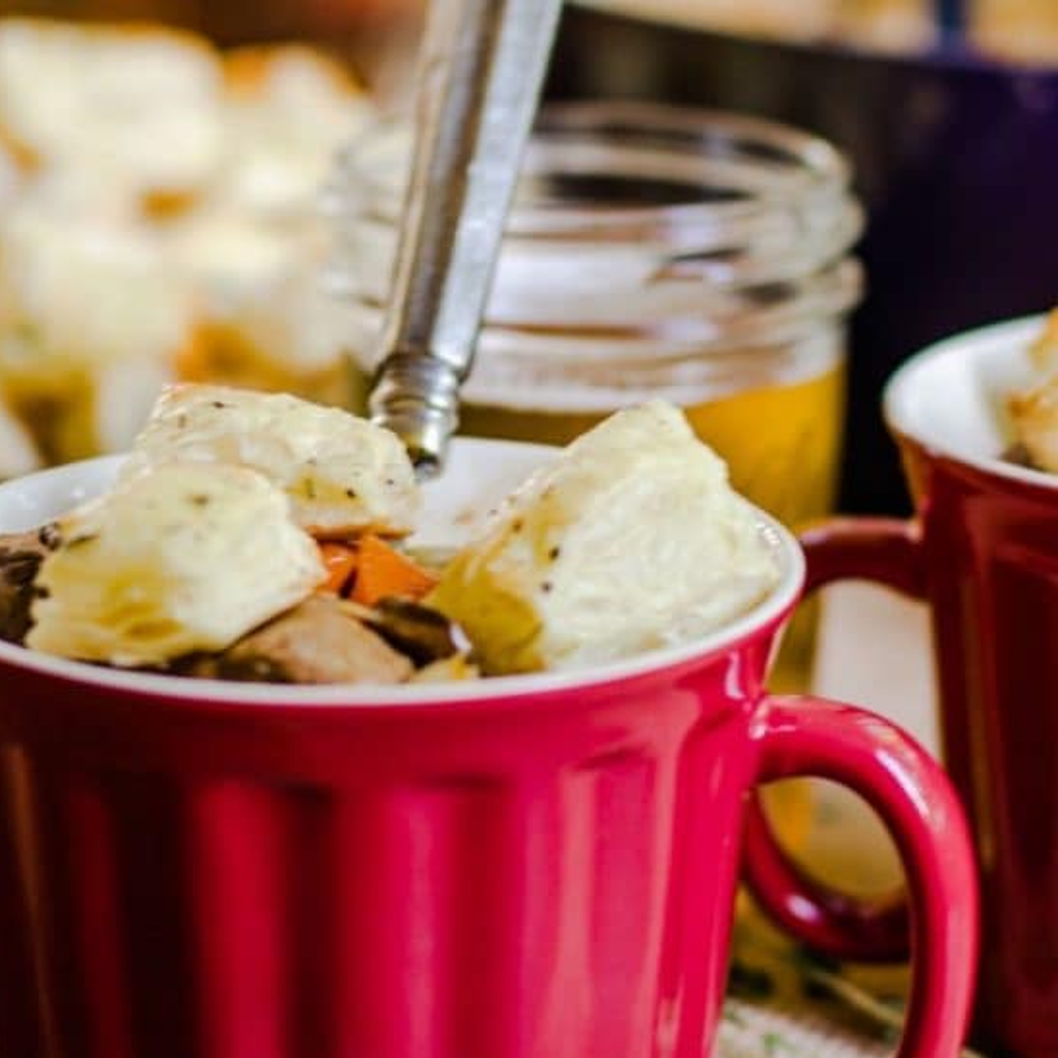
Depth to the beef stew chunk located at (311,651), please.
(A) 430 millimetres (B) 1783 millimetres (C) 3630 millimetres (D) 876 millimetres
A

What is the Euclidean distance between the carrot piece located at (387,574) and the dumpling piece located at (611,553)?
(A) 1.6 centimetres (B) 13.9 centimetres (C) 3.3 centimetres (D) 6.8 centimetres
C

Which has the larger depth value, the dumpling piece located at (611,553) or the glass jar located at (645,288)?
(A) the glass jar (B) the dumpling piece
A

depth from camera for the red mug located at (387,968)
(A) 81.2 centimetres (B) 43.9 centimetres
B

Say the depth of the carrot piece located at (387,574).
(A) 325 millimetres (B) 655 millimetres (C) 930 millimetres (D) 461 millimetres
D

